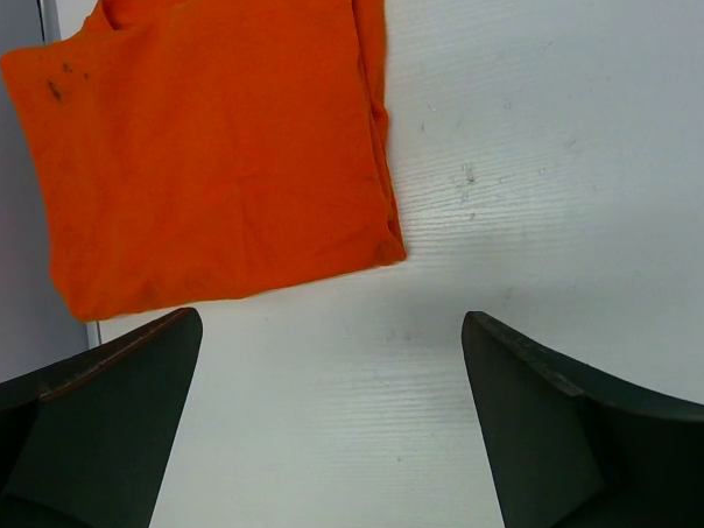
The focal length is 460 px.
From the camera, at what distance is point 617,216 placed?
258mm

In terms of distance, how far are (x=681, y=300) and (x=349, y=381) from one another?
0.658ft

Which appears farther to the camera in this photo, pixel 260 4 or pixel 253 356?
pixel 253 356

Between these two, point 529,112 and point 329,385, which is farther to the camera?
point 329,385

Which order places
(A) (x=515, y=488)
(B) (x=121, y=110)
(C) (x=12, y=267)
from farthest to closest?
(C) (x=12, y=267) → (B) (x=121, y=110) → (A) (x=515, y=488)

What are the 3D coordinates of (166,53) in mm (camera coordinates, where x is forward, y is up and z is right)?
(299, 140, -123)

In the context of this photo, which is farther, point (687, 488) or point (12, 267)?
point (12, 267)

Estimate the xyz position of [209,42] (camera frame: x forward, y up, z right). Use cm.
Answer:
(29.0, 14.2, -9.1)

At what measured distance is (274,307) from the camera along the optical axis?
31.4 cm

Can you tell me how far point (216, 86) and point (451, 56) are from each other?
15.0cm

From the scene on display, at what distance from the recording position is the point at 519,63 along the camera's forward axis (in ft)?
0.877

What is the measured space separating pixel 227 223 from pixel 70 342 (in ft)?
0.662

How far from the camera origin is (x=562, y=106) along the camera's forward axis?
0.263 metres

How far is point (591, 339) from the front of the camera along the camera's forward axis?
26.4cm

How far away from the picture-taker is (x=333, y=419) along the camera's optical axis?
0.307 m

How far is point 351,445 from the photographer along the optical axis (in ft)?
1.001

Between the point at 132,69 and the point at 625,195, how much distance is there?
32.0cm

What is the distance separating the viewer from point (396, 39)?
0.284 meters

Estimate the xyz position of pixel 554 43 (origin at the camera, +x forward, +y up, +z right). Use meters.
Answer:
(0.262, 0.127, 0.117)

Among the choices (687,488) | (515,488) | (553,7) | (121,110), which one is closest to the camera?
(687,488)

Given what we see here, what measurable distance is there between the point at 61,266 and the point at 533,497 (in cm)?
34.2

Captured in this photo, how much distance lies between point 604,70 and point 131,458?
0.953ft

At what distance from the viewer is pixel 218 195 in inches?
11.74
